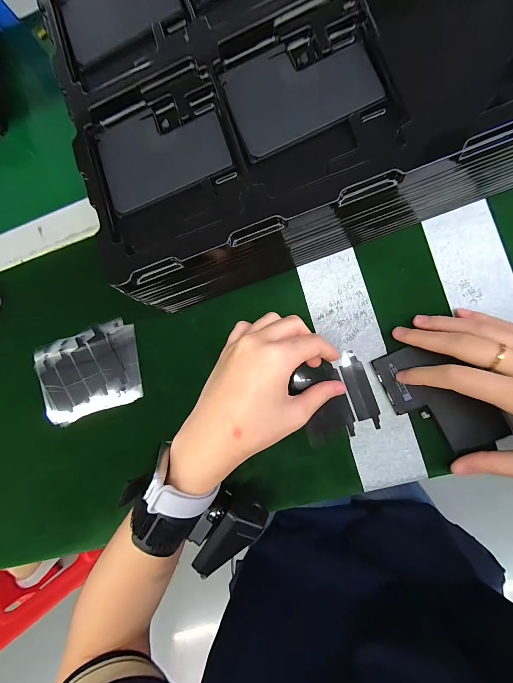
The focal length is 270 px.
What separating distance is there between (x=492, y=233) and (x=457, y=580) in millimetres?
346

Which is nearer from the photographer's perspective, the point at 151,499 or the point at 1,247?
the point at 151,499

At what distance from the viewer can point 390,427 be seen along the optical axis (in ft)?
0.728

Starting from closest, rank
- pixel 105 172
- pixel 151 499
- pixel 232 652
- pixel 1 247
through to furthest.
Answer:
pixel 151 499 → pixel 105 172 → pixel 232 652 → pixel 1 247

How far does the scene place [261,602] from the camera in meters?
0.264

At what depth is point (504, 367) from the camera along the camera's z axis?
0.555 feet

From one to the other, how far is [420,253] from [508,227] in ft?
0.217

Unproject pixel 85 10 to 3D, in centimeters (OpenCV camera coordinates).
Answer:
(-14.6, -28.3, 22.9)

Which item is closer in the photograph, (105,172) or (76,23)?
(105,172)

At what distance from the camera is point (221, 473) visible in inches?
7.15

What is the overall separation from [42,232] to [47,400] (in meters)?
0.186

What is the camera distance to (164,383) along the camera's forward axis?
0.264 metres

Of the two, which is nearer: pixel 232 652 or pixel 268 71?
pixel 268 71

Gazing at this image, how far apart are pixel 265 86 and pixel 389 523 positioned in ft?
1.578

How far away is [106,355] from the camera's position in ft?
0.887

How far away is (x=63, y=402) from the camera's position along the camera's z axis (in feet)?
0.902

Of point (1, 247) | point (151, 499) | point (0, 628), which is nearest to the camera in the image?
point (151, 499)

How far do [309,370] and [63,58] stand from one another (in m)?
0.311

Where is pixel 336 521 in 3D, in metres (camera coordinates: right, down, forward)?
(0.108, 0.244, 0.363)

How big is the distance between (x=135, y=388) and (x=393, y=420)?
23.7cm

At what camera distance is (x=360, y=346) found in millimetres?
229

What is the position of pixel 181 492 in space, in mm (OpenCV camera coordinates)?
(-51, 102, 180)

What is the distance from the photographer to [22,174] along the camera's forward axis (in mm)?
372
